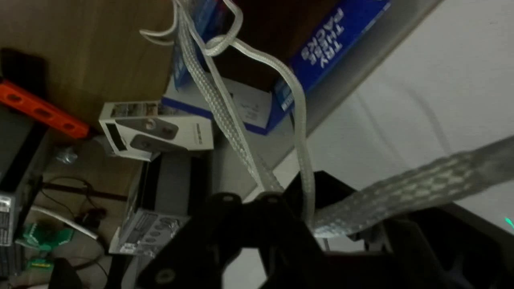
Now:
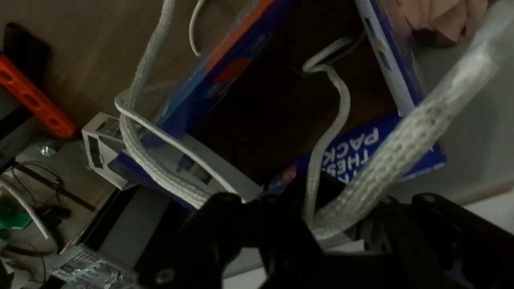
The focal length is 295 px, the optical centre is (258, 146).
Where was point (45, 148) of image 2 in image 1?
[66, 156]
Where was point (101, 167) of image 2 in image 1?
[125, 148]
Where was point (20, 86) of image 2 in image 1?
[30, 102]
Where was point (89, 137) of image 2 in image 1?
[107, 124]
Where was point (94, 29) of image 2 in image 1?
[79, 27]
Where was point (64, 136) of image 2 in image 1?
[81, 137]
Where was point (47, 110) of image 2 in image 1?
[60, 117]
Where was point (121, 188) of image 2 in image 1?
[149, 160]
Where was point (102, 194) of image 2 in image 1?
[129, 180]
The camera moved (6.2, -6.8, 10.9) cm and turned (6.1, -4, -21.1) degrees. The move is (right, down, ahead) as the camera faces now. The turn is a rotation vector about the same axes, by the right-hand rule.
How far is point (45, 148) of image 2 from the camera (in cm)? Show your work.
In image 1: (66, 156)
Lens distortion: small
Without the rotation = (66, 156) rotated by (-6.1, 4, 21.1) degrees = (97, 122)
Disparity in x = 97 - 45 = 52 px
Pixels from centre = 97 - 258 = -161 px
Depth = (focal length * move right - pixels from centre * move ahead) / disparity = (295 * 6.2 - (-161) * 10.9) / 52 = (1829 - (-1754.9)) / 52 = 3583.9 / 52 = 68.9 cm
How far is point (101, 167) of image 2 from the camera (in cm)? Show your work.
In image 1: (125, 148)
Lens distortion: small
Without the rotation = (125, 148) rotated by (-6.1, 4, 21.1) degrees = (151, 135)
Disparity in x = 151 - 101 = 50 px
Pixels from centre = 151 - 258 = -107 px
Depth = (focal length * move right - pixels from centre * move ahead) / disparity = (295 * 6.2 - (-107) * 10.9) / 50 = (1829 - (-1166.3)) / 50 = 2995.3 / 50 = 59.9 cm
